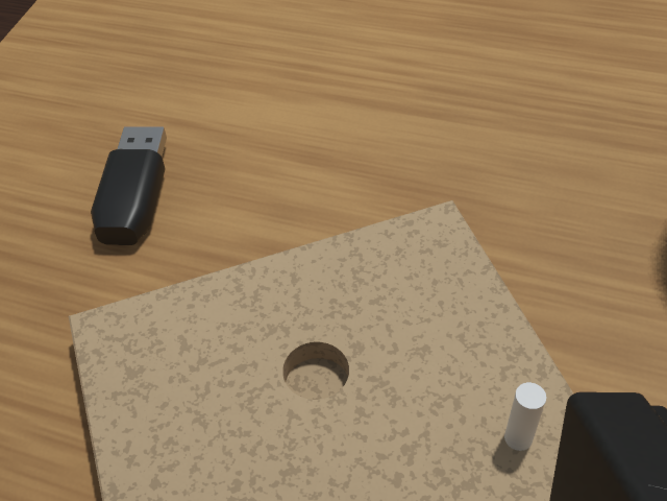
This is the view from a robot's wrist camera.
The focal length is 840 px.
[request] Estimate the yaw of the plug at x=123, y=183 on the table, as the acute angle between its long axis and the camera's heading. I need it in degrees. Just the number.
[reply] 6
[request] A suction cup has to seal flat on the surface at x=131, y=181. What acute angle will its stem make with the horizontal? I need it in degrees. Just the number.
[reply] 90
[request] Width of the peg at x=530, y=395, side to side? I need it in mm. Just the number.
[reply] 5
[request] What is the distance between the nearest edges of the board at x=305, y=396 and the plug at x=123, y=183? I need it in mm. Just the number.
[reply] 22
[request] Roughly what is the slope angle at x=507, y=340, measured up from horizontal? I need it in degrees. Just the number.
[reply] 0
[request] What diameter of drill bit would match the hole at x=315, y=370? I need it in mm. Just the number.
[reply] 14
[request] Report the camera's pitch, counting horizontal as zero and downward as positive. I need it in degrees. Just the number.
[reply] 51
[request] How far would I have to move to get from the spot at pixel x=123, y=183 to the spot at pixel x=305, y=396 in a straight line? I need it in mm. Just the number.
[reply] 78
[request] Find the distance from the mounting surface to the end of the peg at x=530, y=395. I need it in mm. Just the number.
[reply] 17
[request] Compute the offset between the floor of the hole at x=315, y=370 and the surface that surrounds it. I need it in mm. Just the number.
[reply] 7
